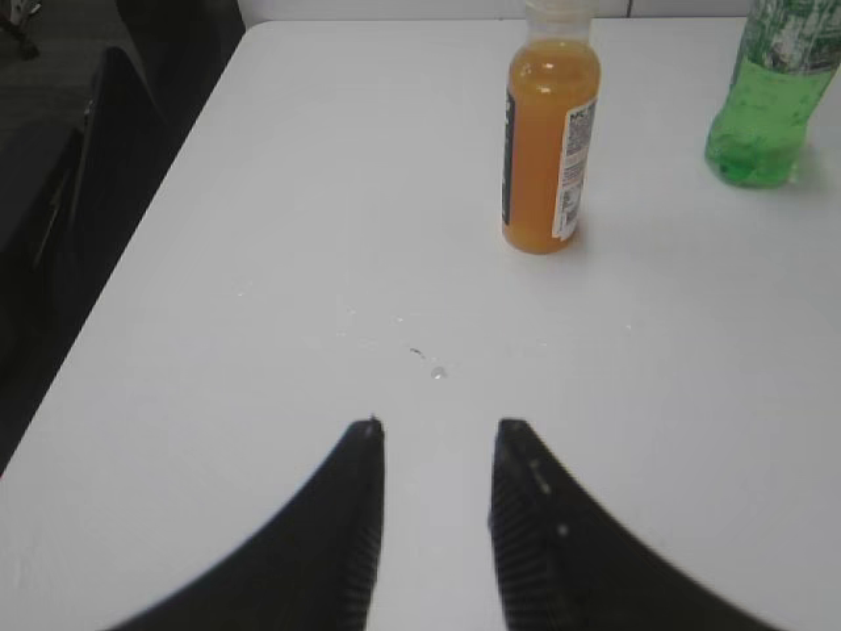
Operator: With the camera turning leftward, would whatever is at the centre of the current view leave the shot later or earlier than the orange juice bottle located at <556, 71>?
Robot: later
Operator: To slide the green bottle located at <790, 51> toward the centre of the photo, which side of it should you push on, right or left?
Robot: right
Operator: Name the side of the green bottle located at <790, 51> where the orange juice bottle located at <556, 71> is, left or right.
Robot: left
